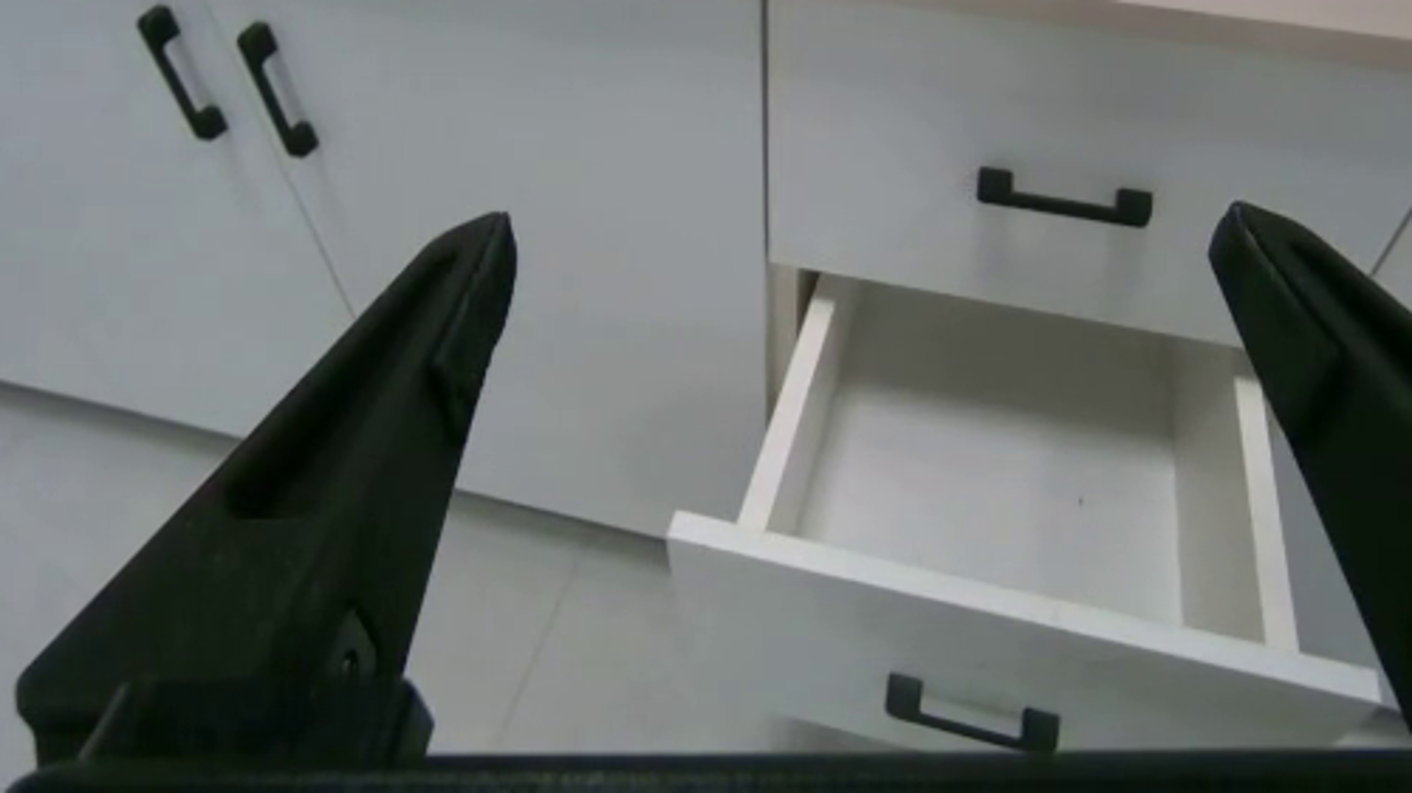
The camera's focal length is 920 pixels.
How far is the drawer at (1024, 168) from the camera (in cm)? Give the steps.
Physical size ≈ 37.0 cm
Edge pixels: (770, 133), (1402, 221)
Apparent size = sqrt((1402 - 770)^2 + (221 - 133)^2) = 638 px
Distance = focal length * physical size / apparent size = 920 * 37.0 / 638 = 53.4 cm
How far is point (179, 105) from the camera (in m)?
0.661
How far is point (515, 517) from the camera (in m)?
1.081
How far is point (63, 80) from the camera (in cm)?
70.2
